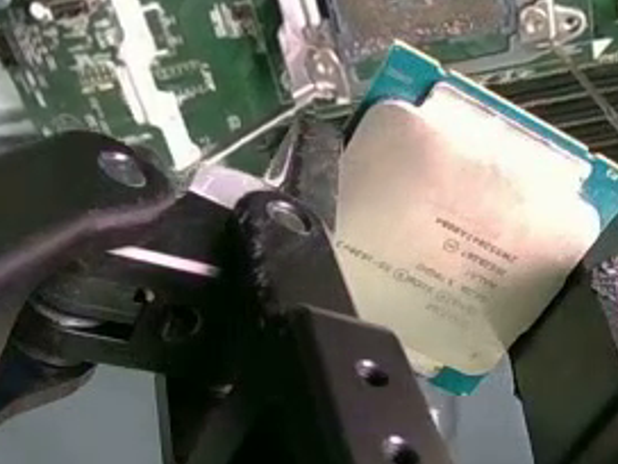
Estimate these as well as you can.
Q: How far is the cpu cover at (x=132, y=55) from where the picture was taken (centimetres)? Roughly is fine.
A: 26cm.
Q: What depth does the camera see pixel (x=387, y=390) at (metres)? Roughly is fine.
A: Pixel (x=387, y=390) sits about 0.08m away.
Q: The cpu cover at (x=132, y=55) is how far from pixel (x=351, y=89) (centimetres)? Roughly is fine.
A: roughly 8cm
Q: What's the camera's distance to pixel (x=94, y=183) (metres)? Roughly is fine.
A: 0.10m, roughly.
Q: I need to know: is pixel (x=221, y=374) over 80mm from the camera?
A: Yes.
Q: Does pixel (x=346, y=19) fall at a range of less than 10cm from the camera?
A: No.
